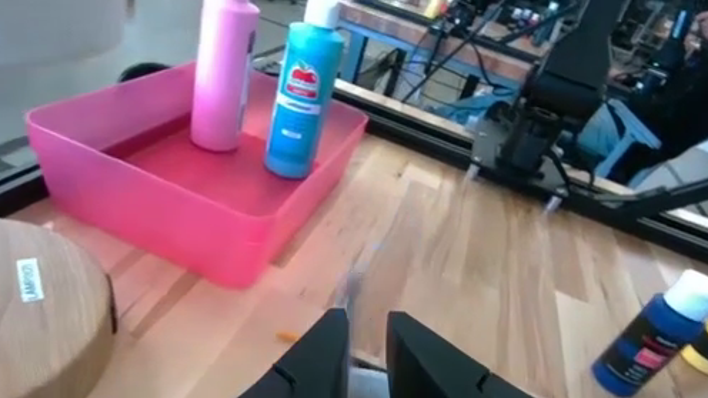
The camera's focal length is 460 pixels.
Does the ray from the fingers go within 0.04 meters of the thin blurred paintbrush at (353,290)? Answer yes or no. no
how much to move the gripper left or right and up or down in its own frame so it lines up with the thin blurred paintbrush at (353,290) The gripper should go 9 millimeters right and 87 millimeters down.
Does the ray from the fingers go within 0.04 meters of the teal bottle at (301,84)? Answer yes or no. no
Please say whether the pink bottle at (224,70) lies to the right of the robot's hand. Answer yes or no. no
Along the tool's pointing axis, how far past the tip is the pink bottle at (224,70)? 361 millimeters in the pointing direction.
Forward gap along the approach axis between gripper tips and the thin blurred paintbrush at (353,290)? About 228 millimeters, forward only.
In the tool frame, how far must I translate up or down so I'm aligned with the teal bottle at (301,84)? The up/down offset of the teal bottle at (301,84) from the tool axis, in the tool frame, is 61 millimeters up.
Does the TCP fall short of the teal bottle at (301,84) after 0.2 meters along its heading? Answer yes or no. yes
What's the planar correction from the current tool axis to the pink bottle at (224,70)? The in-plane displacement from the gripper axis to the pink bottle at (224,70) amounts to 105 millimeters left and 74 millimeters up.
